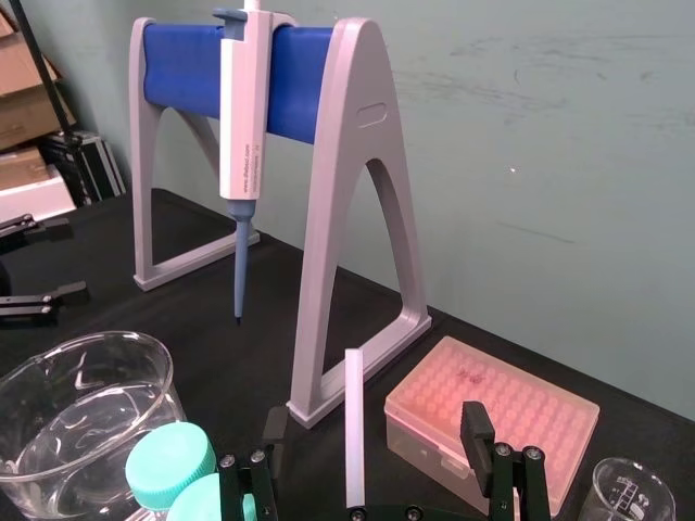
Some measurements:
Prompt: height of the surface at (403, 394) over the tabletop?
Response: around 5.5 cm

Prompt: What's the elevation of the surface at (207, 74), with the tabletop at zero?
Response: around 23.3 cm

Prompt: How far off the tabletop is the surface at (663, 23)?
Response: around 24.3 cm

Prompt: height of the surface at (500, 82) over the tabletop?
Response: around 17.3 cm

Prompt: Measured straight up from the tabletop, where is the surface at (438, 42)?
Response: around 21.9 cm

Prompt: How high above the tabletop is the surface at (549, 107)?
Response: around 14.9 cm

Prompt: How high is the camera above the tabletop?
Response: around 28.6 cm

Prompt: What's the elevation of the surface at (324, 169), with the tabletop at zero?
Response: around 19.4 cm

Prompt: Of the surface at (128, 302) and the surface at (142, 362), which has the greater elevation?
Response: the surface at (142, 362)

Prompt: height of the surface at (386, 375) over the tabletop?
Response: around 0.0 cm

